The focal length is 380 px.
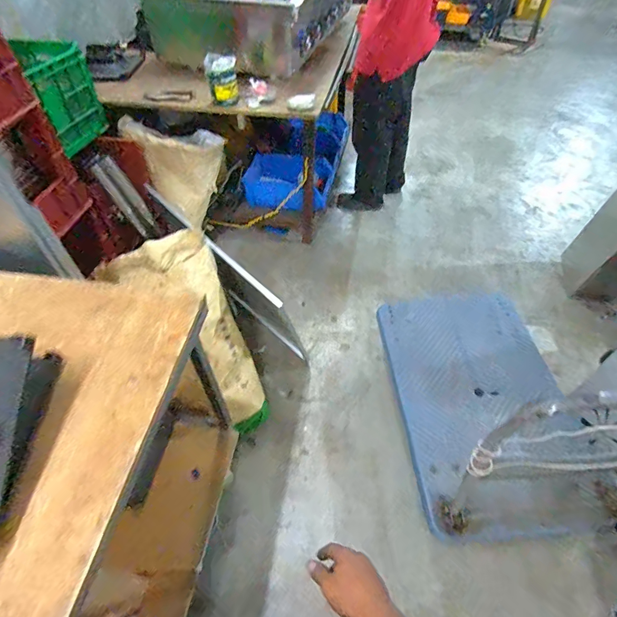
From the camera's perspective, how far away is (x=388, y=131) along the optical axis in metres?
2.229

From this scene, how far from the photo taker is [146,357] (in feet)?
2.479

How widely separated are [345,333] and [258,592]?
103.4 cm

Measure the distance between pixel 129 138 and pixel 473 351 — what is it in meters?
1.706

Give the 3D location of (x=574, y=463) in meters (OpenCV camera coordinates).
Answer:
(0.664, 0.387, 0.959)

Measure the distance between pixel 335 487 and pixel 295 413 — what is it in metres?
0.322

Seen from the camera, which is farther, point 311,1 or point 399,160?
point 399,160

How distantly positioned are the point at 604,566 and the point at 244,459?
1202 mm

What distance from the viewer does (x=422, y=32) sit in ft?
5.713

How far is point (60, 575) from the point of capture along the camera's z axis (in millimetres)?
520

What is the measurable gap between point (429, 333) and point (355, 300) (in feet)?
1.353

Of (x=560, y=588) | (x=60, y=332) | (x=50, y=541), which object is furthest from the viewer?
(x=560, y=588)

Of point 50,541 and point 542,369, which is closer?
point 50,541

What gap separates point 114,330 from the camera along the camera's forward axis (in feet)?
2.669

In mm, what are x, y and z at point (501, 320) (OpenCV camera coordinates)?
(803, 51, 1596)

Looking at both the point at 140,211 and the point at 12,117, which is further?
the point at 140,211

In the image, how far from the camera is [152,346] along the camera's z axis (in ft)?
2.539

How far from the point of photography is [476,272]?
208.7cm

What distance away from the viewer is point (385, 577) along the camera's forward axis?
123.8 cm

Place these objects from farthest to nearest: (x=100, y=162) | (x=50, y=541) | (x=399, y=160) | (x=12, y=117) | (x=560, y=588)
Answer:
(x=399, y=160), (x=100, y=162), (x=560, y=588), (x=12, y=117), (x=50, y=541)

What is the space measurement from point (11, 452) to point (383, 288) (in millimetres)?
1781

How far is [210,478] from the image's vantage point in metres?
1.184

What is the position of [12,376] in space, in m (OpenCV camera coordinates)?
(-0.446, 0.102, 0.579)
